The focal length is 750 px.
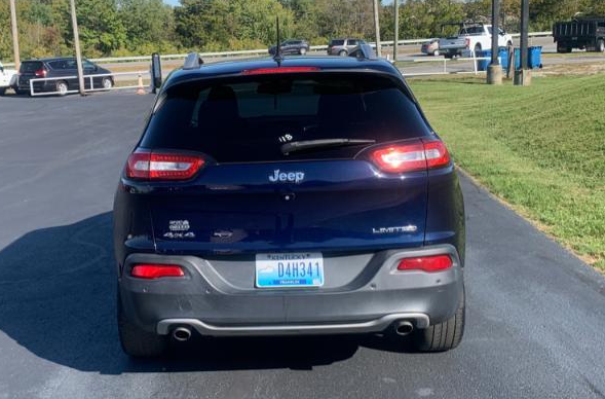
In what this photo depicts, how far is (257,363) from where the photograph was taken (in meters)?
4.44

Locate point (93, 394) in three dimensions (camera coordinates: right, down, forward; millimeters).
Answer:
(-1135, 1061, 4007)

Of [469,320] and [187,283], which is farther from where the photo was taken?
[469,320]

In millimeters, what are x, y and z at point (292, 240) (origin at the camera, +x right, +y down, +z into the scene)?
(-53, 200, 3712)

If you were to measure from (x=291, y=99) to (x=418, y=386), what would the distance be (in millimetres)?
1711

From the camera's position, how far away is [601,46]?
1667 inches

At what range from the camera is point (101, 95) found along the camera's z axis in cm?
3183

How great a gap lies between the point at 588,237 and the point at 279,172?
4.36 m

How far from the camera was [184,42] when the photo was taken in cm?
7312

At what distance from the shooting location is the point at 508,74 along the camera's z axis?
89.0 feet

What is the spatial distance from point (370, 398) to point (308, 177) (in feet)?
4.04

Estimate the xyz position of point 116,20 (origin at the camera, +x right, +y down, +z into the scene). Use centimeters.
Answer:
(-1941, -1875, 7614)

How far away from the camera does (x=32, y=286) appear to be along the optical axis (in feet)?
19.3

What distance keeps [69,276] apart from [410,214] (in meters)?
3.46

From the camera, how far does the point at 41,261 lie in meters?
6.56

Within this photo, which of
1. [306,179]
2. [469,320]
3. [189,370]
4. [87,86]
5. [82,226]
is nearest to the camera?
[306,179]

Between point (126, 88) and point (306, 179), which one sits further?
point (126, 88)

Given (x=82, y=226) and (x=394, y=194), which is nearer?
(x=394, y=194)

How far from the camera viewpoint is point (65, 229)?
7715 millimetres

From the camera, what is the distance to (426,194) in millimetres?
3821

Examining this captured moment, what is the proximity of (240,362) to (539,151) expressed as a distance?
841cm

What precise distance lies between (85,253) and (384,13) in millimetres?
74272

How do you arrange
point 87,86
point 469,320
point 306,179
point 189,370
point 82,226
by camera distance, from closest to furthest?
point 306,179 < point 189,370 < point 469,320 < point 82,226 < point 87,86
